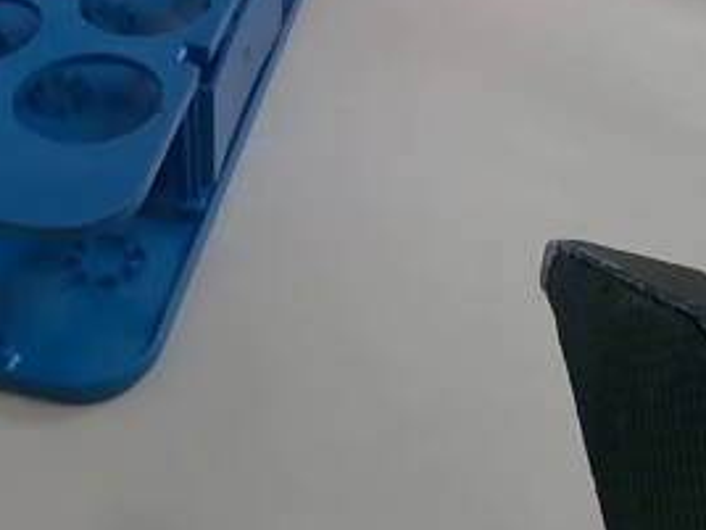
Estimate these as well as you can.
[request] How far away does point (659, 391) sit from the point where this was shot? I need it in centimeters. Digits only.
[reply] 8.8
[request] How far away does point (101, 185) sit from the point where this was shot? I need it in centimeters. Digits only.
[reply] 17.2
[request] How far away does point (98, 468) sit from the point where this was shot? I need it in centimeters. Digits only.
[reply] 18.4
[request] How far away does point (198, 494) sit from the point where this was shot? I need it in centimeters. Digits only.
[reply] 18.1
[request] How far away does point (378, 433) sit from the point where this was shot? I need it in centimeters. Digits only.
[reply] 19.4
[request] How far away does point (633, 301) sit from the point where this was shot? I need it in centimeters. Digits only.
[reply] 9.2
